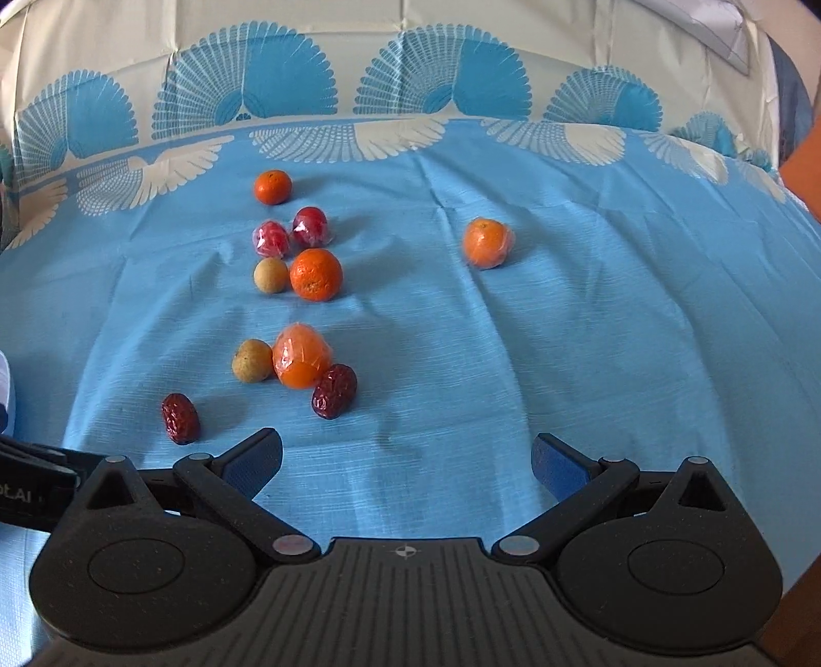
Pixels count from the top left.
Need the rounder date at (334, 392)'s length.
a: 3.1 cm
b: 0.8 cm
c: 6.4 cm
d: 1.5 cm
Answer:
a: 3.1 cm
How wide is the rounder date at (334, 392) from the gripper's point of view?
Answer:
2.1 cm
Figure out whether the blue cloth at (648, 322) or the rounder date at (334, 392) is nearer the camera.
a: the blue cloth
b: the rounder date
Answer:
b: the rounder date
